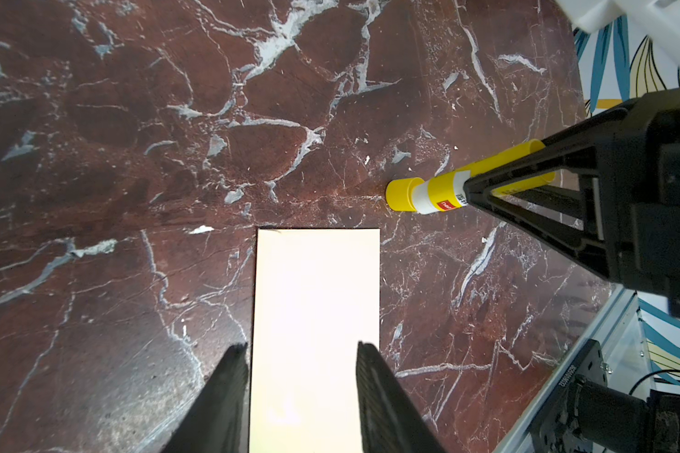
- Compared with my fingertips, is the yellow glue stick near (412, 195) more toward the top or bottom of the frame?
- The yellow glue stick near (412, 195) is nearer the top of the frame than the fingertips.
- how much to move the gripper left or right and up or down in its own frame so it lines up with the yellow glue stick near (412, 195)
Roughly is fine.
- Move 9 cm to the right and 3 cm down.
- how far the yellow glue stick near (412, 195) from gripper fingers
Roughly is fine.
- Close to 18 cm.
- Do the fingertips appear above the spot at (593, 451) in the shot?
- Yes.
